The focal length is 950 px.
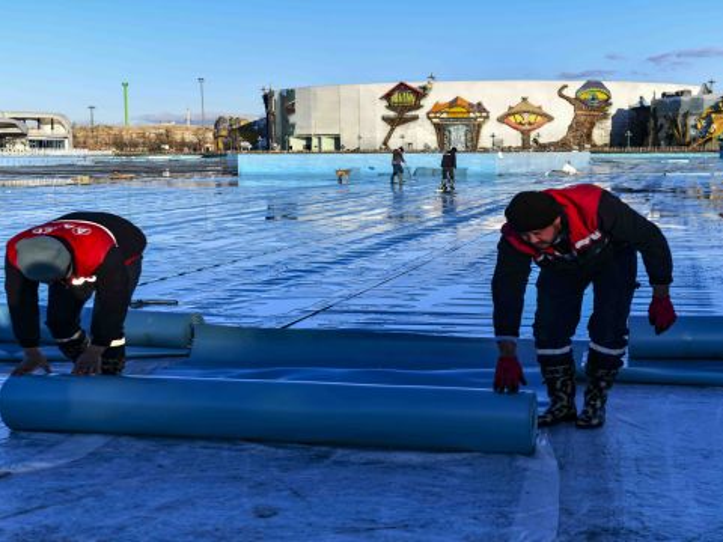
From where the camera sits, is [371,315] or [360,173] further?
[360,173]

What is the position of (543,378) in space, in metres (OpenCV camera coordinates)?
(0.96, 0.57, 5.03)

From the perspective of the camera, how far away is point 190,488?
3.82 metres

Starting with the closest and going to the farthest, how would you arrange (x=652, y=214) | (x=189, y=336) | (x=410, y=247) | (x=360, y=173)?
1. (x=189, y=336)
2. (x=410, y=247)
3. (x=652, y=214)
4. (x=360, y=173)

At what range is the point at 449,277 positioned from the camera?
386 inches

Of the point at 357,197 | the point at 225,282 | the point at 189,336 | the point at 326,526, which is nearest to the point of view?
the point at 326,526

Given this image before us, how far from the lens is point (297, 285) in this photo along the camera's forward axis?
948 centimetres

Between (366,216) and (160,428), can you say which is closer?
(160,428)

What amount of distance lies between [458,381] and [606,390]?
109 centimetres

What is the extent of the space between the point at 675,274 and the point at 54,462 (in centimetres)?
712

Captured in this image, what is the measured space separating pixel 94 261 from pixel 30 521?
1.28 m

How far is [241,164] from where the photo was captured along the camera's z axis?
41176 millimetres

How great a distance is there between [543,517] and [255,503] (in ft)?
3.55

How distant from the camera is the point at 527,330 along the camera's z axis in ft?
22.9

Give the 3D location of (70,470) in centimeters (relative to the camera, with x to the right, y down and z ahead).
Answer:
(-123, 84, 409)

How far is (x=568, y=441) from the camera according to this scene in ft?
14.2

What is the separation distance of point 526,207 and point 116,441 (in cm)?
218

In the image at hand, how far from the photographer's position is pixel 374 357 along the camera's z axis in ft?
19.0

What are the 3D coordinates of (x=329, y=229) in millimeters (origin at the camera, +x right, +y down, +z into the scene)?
(-523, -671, 15490)

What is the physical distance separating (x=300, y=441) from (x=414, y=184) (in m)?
27.9

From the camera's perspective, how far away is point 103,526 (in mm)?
3454

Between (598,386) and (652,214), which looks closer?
(598,386)

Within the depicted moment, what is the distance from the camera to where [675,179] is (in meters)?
31.2
